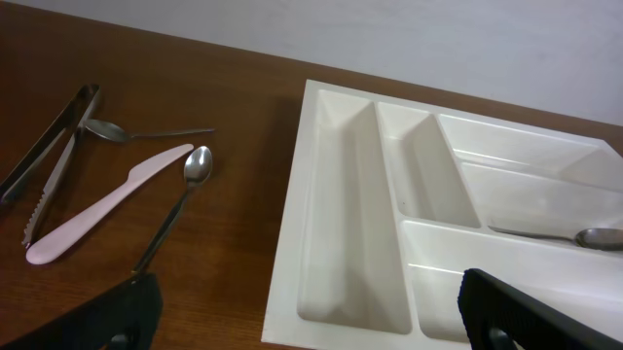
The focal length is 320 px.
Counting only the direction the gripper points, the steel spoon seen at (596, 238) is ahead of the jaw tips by 20.9 cm.
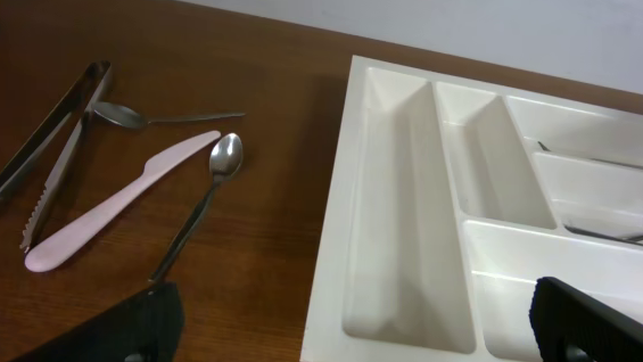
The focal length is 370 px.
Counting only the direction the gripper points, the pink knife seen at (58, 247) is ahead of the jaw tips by 11.4 cm.
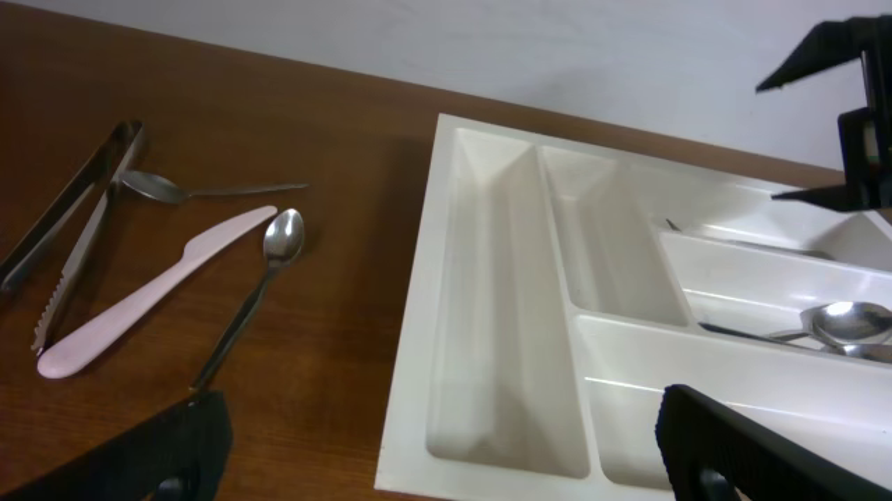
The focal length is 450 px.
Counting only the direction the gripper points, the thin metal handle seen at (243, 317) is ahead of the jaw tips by 15.5 cm.
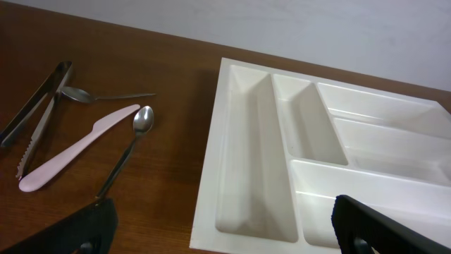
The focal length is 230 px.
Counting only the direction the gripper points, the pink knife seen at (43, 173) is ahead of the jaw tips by 11.8 cm.
